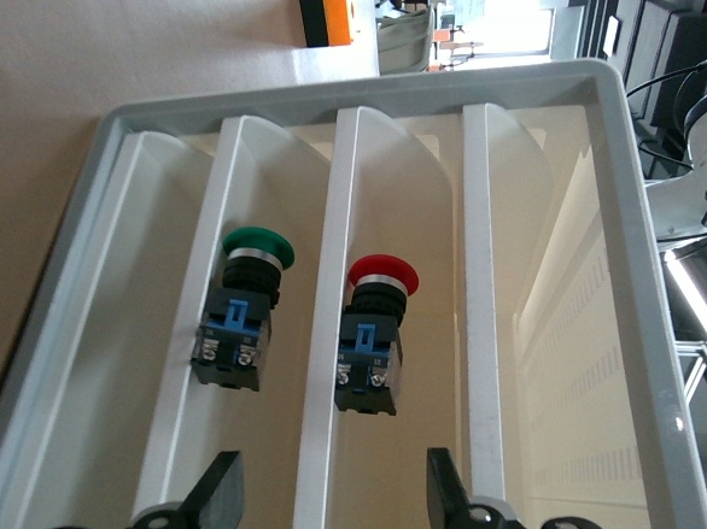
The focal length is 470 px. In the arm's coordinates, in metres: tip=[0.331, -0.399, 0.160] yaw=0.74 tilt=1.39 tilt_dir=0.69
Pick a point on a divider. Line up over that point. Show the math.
Divider: at (322, 362)
Where the gripper would land: left of the picture
Error right in the picture ~ 0.033 m
Error up in the picture ~ 0.030 m
Picture right, in the arm's axes = (cos(yaw), sin(yaw)) = (cos(0.74), sin(0.74)) = (0.738, 0.674)
Picture up, in the arm's axes = (-sin(yaw), cos(yaw)) = (-0.674, 0.738)
Move = error right * picture right + error up * picture up = 0.033 * (0.738, 0.674) + 0.030 * (-0.674, 0.738) = (0.004, 0.044) m
New position = tip + move = (0.331, -0.399) + (0.004, 0.044) = (0.335, -0.355) m
Length of the move = sqrt(0.004**2 + 0.044**2) = 0.044 m
Lined up already (within 0.02 m)? 0.044 >= 0.02, so no
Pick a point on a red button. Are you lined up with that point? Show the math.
Red button: at (378, 325)
Where the gripper would land: left of the picture
Error right in the picture ~ 0.057 m
Error up in the picture ~ 0.040 m
Picture right, in the arm's axes = (cos(yaw), sin(yaw)) = (cos(0.74), sin(0.74)) = (0.738, 0.674)
Picture up, in the arm's axes = (-sin(yaw), cos(yaw)) = (-0.674, 0.738)
Move = error right * picture right + error up * picture up = 0.057 * (0.738, 0.674) + 0.040 * (-0.674, 0.738) = (0.015, 0.068) m
New position = tip + move = (0.331, -0.399) + (0.015, 0.068) = (0.346, -0.331) m
Length of the move = sqrt(0.015**2 + 0.068**2) = 0.070 m
Lined up (within 0.02 m)? 0.070 >= 0.02, so no
